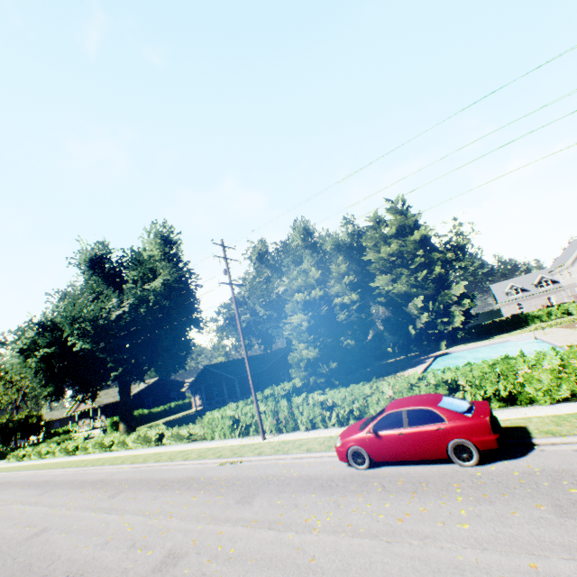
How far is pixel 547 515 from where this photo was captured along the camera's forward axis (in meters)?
5.21

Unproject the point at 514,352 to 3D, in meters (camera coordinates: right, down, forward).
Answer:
(24.21, 6.81, 30.92)

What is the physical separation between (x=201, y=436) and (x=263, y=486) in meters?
11.6

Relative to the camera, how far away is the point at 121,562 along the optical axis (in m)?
7.30

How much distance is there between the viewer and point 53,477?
20.9 meters

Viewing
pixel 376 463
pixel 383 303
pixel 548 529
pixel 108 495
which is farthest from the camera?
pixel 383 303

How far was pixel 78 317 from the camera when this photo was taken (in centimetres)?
2488

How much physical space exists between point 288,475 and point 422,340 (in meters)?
36.1

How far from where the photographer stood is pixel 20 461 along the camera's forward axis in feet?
121

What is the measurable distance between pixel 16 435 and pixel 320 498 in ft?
216

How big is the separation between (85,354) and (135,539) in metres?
27.8

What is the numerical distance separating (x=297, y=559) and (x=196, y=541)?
3.19 m

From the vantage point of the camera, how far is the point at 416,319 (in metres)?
41.7

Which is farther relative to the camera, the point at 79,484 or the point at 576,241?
the point at 576,241

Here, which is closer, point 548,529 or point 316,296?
point 548,529

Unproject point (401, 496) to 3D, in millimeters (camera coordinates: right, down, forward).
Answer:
(2747, 5045, 7004)

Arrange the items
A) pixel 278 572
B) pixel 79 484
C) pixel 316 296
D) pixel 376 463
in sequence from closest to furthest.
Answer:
pixel 278 572
pixel 376 463
pixel 79 484
pixel 316 296

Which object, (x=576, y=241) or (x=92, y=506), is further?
(x=576, y=241)

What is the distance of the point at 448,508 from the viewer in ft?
20.0

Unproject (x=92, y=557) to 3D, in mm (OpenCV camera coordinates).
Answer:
(-5355, 7350, 7879)

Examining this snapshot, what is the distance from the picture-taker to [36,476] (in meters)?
23.2

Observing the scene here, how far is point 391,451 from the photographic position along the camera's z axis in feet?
28.1

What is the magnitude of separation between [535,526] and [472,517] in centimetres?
98
